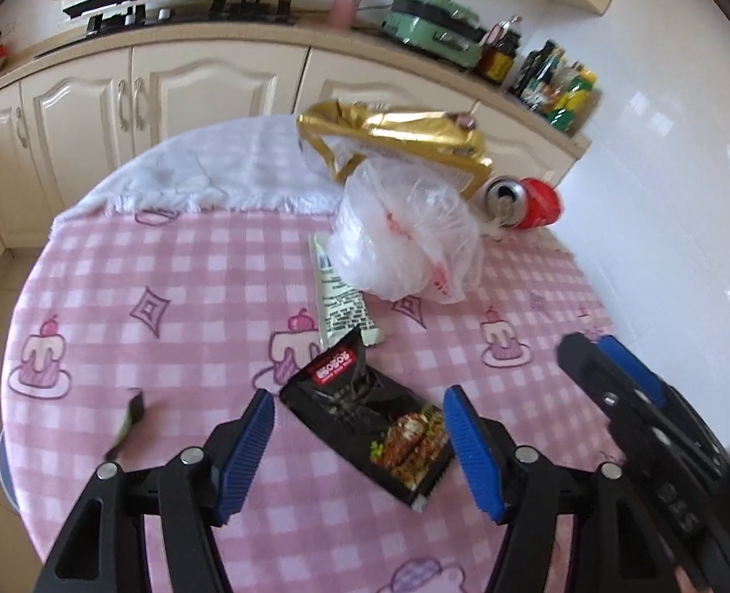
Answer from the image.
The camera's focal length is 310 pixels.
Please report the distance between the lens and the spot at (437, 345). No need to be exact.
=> 194 millimetres.
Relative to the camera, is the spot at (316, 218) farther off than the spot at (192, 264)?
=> Yes.
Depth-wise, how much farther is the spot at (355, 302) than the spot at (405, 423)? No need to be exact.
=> 36 millimetres.
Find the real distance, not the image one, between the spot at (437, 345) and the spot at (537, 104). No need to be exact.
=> 919 millimetres.
